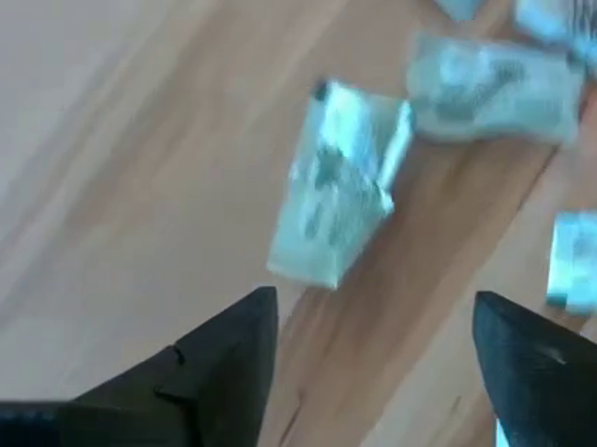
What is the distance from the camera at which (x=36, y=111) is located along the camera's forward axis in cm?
13.8

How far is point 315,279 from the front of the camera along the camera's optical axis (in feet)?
0.444

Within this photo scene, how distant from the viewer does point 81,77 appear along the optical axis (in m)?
0.139

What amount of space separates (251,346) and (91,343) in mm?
77

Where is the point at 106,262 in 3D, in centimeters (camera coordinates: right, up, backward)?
(-5.5, -1.1, -13.9)

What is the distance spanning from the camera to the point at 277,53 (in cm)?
14.4

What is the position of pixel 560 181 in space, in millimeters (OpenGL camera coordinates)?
(90, 14, -150)

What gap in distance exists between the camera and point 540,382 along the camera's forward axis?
7.3 centimetres

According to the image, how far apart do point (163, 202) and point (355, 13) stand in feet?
0.274

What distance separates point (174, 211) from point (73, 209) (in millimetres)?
28

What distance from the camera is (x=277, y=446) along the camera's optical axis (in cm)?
14.2

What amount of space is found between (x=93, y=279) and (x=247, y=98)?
7.0 cm

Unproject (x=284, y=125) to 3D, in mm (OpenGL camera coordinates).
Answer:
(-4, 30, -143)

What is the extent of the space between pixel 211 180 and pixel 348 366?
72 millimetres

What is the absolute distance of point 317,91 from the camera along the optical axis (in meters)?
0.144

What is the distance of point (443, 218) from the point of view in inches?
5.78

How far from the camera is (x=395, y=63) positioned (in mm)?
146

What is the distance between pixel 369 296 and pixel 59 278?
0.300 ft
